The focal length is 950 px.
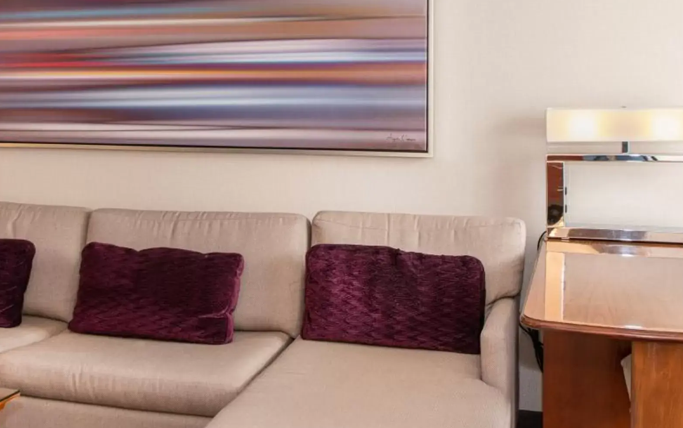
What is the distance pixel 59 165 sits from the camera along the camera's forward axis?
4306 mm

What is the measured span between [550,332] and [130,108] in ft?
6.61

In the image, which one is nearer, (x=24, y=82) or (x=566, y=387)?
(x=566, y=387)

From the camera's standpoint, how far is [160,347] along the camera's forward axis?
11.1 feet

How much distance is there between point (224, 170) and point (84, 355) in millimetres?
1123

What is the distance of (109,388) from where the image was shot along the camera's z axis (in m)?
3.16

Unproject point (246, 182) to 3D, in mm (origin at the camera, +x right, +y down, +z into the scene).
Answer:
(-410, -136, 4066)

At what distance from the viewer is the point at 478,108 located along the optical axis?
12.4ft

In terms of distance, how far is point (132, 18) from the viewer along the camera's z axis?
407 centimetres

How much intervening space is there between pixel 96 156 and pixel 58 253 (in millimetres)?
571

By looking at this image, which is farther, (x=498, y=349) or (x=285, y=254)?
(x=285, y=254)

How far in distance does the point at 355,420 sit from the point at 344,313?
80cm

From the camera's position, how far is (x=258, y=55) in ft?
12.9

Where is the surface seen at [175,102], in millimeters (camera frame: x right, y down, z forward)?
(-720, -483, 4062)

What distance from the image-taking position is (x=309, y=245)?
3717mm

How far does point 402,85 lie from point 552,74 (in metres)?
0.58

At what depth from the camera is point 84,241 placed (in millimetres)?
3898

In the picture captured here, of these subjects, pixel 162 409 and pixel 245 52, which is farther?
pixel 245 52

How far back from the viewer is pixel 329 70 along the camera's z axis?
386 centimetres

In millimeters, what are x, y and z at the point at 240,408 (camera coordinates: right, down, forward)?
(-291, 555, 2739)

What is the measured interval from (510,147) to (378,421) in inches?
59.5
